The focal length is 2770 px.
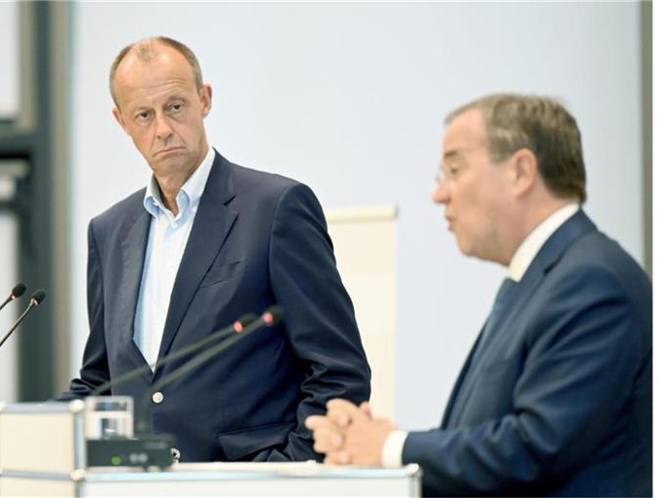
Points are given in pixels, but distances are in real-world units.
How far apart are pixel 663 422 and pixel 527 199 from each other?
0.70 m

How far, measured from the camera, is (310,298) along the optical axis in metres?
5.95

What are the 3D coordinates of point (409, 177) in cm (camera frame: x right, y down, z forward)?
(31, -28, 1091)

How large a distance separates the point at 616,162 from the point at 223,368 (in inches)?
178

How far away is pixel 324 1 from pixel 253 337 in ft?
18.1

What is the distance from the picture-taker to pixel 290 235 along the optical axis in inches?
237

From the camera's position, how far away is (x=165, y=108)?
246 inches

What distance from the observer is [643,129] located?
10114mm

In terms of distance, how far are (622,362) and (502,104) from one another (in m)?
0.66

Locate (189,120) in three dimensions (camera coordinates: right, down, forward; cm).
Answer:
(-32, -29, 628)

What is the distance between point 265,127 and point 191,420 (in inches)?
204

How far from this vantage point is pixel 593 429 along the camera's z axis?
4.62m

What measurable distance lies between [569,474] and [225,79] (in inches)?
268

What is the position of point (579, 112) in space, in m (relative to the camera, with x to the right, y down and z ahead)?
(0.92, -0.51, 10.29)

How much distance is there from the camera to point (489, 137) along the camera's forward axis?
5044 mm

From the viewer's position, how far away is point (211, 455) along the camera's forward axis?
5.98 meters

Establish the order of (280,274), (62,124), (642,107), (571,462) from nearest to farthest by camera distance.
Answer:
(571,462)
(280,274)
(642,107)
(62,124)

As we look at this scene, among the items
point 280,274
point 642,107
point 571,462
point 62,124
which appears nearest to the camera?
point 571,462

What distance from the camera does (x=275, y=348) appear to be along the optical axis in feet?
19.7

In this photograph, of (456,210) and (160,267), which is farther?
(160,267)

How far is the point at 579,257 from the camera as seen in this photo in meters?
4.81

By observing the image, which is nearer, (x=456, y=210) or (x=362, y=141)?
(x=456, y=210)

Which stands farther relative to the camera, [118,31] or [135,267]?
[118,31]
